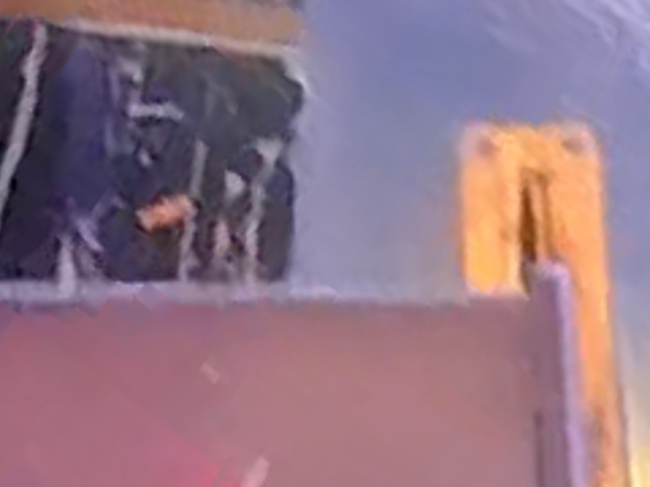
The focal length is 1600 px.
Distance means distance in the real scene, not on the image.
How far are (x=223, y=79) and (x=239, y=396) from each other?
404mm

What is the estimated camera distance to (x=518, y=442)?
0.517 meters

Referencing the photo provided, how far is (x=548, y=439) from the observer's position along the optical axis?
1.693 ft

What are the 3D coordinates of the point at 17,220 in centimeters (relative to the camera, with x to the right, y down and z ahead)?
(-16.6, -1.3, 86.9)

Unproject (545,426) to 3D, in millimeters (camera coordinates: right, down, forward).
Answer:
(71, 59, 518)

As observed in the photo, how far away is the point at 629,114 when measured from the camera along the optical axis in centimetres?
56.5

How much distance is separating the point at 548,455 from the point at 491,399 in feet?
0.087

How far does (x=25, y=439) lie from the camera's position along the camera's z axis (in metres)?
0.540

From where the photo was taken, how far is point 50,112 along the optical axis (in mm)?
899

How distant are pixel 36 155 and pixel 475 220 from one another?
0.400 metres

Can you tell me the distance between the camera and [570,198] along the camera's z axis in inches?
21.88

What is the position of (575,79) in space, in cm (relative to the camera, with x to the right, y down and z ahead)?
(9.0, -5.9, 57.1)

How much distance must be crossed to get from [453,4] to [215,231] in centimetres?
30.8

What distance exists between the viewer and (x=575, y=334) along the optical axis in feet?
1.750

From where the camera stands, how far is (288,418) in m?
0.524

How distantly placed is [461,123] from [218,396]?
0.130 m

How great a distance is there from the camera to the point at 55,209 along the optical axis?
87.1cm

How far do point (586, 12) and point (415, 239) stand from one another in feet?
0.357
